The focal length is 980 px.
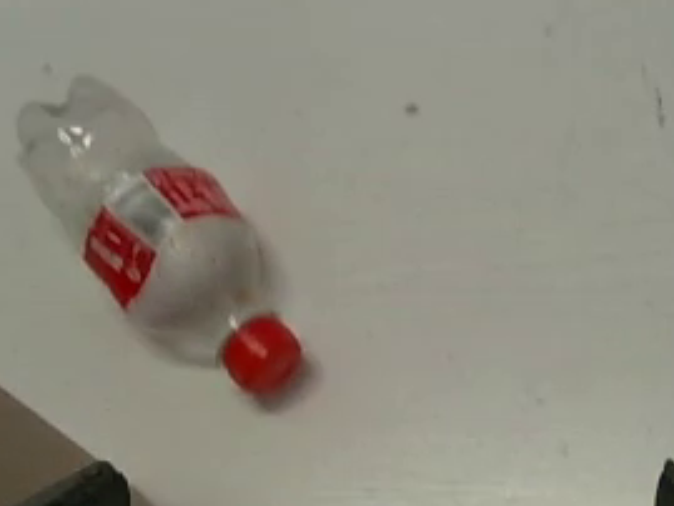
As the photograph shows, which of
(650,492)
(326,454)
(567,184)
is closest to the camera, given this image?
(650,492)

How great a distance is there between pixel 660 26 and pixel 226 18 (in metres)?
0.218

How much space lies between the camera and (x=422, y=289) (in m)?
0.415

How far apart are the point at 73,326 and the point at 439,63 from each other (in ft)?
0.684

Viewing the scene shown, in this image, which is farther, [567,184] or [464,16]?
[464,16]

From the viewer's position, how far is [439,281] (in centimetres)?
41.4

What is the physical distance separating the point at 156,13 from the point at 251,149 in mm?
114

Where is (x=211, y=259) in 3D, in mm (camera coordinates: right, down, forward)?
(-49, 3, 403)

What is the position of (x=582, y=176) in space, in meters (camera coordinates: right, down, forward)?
(0.105, -0.032, 0.420)

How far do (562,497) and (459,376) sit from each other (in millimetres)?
65

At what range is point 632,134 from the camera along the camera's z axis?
42.3 cm

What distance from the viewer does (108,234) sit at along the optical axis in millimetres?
410

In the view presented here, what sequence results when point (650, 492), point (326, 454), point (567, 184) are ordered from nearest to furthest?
point (650, 492) < point (326, 454) < point (567, 184)

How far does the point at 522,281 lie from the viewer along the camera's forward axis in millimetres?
403

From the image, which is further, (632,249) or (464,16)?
(464,16)

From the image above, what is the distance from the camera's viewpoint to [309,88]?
489 mm

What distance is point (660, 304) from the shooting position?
0.380 meters

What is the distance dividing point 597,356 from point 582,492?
55mm

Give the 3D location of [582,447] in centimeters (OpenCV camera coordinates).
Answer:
(9.3, 7.3, 36.0)

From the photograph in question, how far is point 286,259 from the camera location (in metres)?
0.443

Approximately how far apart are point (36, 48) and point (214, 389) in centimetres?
24.2

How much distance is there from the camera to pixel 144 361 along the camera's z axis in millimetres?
439

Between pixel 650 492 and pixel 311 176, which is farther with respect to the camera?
pixel 311 176
